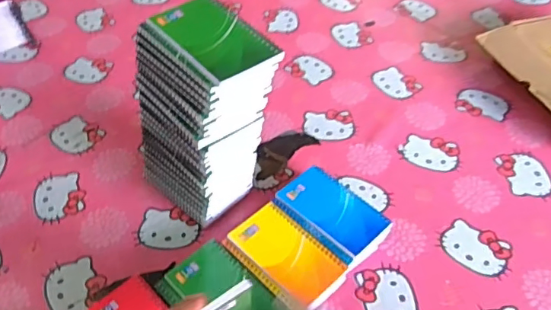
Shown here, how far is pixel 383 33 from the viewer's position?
105.3 centimetres

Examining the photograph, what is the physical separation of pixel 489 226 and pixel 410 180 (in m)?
0.118

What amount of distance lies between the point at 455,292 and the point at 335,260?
0.158 m

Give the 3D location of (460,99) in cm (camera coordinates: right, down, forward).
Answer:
(31.2, -9.8, 94.1)

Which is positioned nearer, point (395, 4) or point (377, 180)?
point (377, 180)

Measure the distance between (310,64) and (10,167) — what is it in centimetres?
56.2

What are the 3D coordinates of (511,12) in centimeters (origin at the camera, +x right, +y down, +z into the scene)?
(48.7, -30.4, 115.8)

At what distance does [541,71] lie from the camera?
896 millimetres

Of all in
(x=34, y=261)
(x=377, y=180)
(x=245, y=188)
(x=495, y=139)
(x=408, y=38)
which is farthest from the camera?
(x=408, y=38)

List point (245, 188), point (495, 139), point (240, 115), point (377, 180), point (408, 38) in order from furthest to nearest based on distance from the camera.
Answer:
point (408, 38), point (495, 139), point (377, 180), point (245, 188), point (240, 115)

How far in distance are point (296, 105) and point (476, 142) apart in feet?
0.944

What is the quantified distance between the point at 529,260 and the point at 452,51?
44.4 cm

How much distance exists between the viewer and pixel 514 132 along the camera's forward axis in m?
0.890

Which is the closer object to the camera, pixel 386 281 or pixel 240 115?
pixel 240 115

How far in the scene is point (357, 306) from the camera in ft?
2.101

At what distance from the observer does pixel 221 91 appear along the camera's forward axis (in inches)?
18.74

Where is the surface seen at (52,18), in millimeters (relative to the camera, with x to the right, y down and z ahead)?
(-478, -291, 993)

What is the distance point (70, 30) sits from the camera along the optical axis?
0.973 m

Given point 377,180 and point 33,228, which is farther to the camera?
point 377,180

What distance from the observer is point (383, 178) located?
787 mm

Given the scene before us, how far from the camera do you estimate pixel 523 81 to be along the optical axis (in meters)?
0.893

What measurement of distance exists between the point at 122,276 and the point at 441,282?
0.406m

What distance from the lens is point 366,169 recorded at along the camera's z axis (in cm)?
79.5
